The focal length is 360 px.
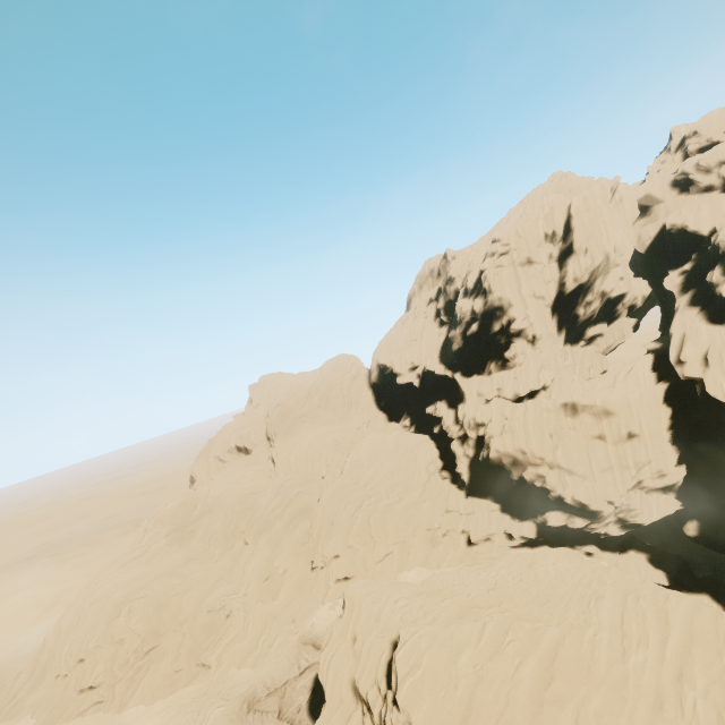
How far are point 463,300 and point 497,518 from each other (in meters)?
27.8

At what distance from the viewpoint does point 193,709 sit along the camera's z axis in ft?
112

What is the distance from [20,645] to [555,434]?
7292 cm

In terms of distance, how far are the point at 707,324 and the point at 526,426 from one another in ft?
67.5

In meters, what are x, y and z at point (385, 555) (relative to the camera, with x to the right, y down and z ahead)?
(2.82, 23.48, 44.06)

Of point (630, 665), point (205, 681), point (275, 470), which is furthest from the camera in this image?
point (275, 470)

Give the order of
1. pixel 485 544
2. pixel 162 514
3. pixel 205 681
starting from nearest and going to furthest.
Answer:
pixel 205 681 → pixel 485 544 → pixel 162 514

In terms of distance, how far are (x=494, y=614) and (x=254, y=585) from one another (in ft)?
100.0

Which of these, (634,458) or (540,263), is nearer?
(634,458)

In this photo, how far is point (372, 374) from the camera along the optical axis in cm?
6831

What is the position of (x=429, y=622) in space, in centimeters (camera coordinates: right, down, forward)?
(413, 1595, 2223)

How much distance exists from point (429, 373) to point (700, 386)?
100 feet

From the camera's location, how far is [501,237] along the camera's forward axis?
43375mm

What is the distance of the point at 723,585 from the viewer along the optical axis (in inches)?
1319

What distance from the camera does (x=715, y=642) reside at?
69.8ft

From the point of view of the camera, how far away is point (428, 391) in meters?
57.3

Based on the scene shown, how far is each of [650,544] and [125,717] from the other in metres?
55.2

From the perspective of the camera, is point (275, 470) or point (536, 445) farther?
point (275, 470)

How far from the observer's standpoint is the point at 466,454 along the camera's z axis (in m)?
46.6

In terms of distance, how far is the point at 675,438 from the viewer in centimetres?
3628

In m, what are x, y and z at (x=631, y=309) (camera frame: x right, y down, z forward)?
(36.25, -7.10, 48.84)

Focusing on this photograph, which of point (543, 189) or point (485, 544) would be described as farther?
point (543, 189)

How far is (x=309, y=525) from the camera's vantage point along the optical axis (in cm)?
4559
